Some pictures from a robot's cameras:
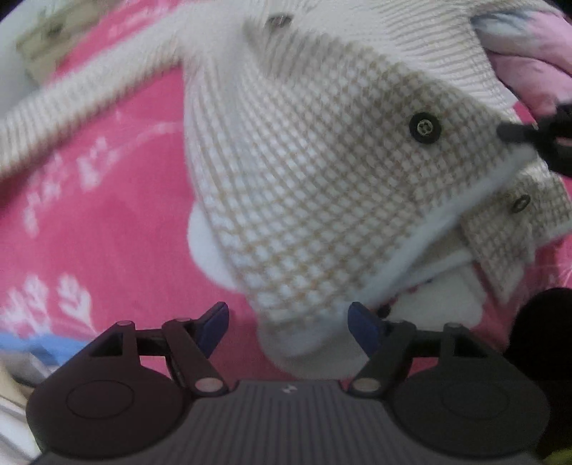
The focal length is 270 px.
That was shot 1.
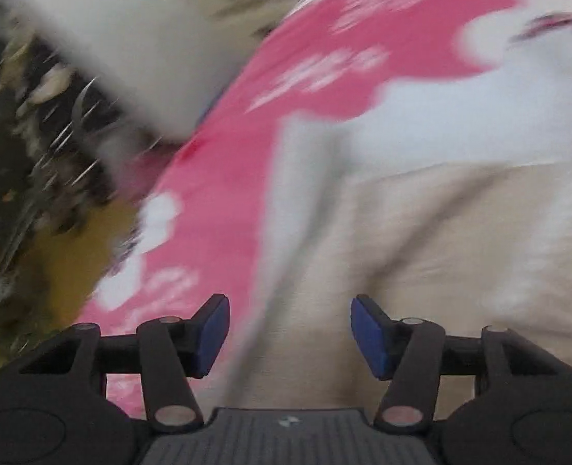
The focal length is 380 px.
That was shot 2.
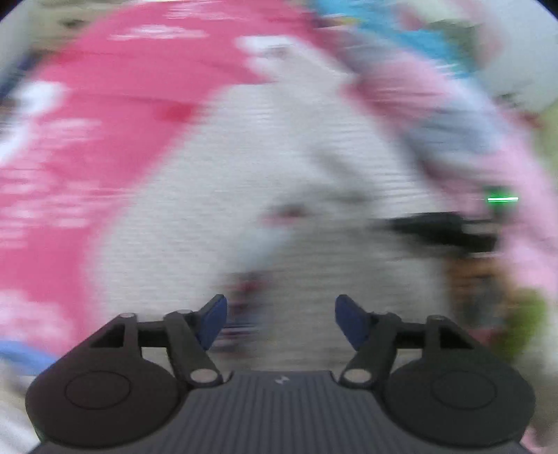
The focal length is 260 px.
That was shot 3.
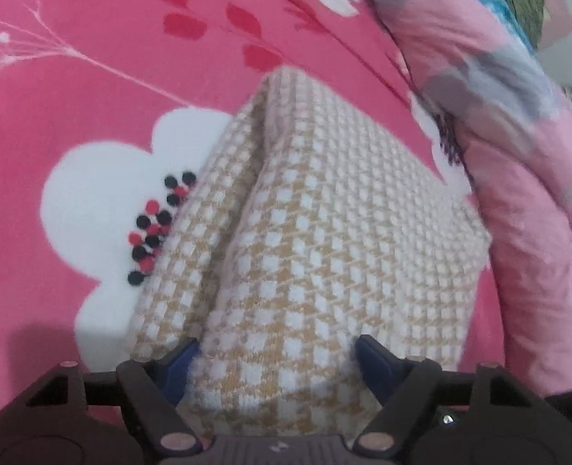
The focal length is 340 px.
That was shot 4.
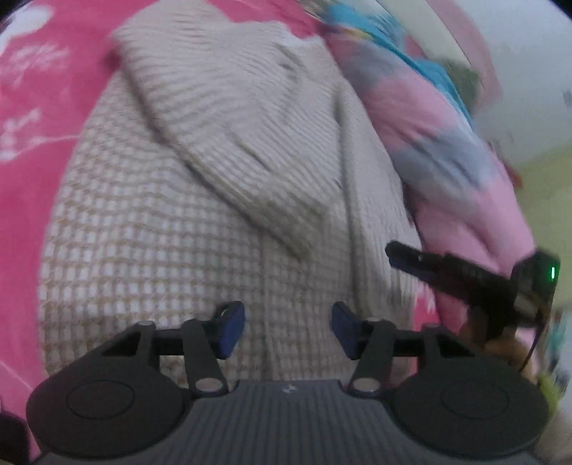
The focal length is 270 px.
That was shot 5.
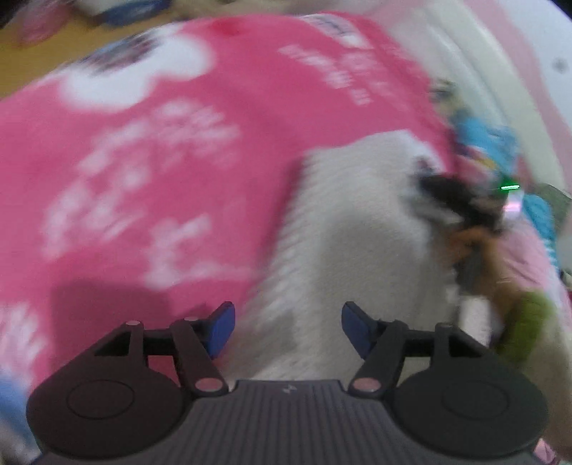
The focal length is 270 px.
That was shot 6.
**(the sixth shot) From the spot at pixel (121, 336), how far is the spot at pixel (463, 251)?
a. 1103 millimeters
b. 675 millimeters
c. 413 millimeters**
c

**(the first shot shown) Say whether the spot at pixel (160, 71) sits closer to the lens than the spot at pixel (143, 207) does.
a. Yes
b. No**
b

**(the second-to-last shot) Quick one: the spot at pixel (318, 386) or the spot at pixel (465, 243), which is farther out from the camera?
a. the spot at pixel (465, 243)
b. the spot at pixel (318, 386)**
a

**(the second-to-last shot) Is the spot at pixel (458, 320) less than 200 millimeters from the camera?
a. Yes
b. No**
b

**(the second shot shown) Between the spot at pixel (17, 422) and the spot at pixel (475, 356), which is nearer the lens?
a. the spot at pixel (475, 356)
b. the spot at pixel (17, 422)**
b

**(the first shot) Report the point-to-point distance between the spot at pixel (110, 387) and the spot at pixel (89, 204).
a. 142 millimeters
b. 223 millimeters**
b

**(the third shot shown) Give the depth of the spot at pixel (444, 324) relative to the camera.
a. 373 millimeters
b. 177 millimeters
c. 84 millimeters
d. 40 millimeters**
c

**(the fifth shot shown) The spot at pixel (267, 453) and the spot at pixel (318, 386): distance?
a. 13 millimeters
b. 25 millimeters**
b

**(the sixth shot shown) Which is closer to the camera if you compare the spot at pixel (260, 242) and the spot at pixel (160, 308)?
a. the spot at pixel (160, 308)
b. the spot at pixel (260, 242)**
a

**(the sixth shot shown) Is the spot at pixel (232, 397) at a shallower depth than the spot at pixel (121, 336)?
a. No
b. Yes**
b

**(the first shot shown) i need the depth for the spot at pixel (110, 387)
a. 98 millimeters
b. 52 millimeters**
b

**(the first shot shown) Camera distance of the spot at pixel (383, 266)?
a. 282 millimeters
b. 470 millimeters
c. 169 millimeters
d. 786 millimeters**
c

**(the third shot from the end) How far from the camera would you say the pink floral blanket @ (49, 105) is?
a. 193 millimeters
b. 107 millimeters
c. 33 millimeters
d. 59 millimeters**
a

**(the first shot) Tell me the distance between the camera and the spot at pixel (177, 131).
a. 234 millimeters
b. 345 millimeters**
a

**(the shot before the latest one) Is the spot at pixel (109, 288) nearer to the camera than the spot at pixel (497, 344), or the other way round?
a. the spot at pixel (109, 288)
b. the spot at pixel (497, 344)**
a

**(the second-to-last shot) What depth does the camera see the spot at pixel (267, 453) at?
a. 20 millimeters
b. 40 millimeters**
b

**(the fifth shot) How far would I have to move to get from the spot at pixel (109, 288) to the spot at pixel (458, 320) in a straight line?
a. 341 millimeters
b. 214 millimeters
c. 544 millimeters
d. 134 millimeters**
c

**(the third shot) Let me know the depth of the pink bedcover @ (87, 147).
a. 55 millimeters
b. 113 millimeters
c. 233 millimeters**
c

